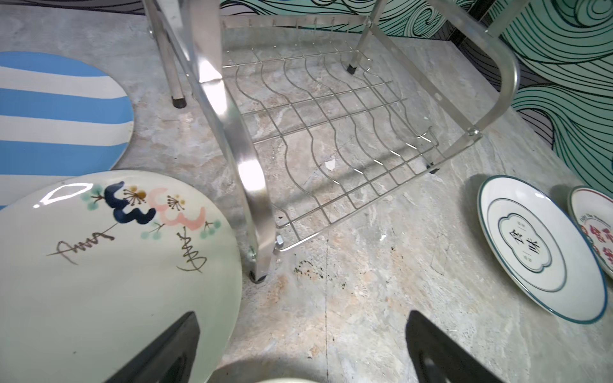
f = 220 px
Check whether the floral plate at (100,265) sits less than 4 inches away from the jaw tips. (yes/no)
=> no
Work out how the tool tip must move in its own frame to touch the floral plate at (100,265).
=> 6.5 inches left, 1.5 inches down, 2.9 inches forward
